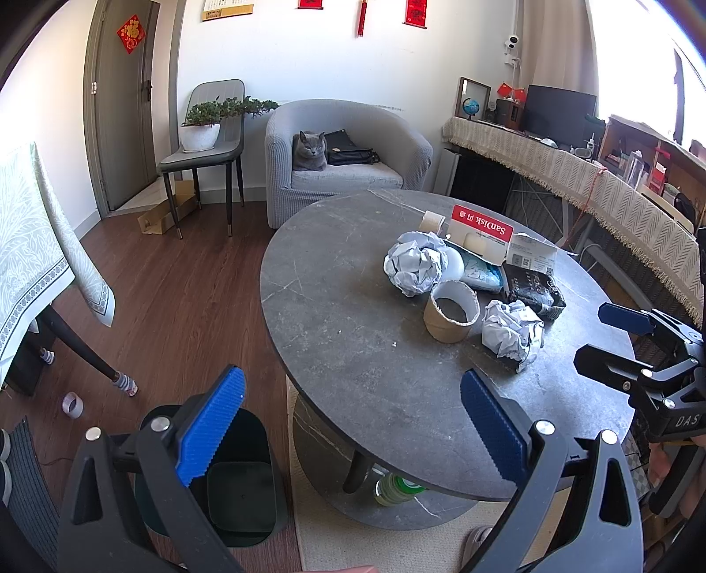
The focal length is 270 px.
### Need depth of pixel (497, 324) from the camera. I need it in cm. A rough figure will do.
17 centimeters

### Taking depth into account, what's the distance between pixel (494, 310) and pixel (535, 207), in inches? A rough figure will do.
64 inches

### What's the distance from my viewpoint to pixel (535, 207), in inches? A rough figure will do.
52 inches

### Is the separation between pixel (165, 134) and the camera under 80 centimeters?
no

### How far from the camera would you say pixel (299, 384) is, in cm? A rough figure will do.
16 centimeters

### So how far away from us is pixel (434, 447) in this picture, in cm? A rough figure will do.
13 centimeters

